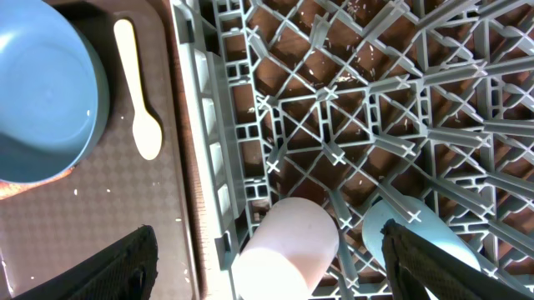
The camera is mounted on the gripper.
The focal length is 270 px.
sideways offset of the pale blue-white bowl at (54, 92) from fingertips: Left: 25.8 cm.
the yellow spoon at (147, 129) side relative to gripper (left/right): Left.
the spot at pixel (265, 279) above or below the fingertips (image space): Below.
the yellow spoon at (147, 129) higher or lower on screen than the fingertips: Higher.
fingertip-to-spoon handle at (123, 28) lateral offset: Left: 16.2 cm.
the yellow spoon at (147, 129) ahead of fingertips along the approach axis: 22.5 cm.
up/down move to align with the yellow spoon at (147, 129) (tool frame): Down: 4.0 cm.
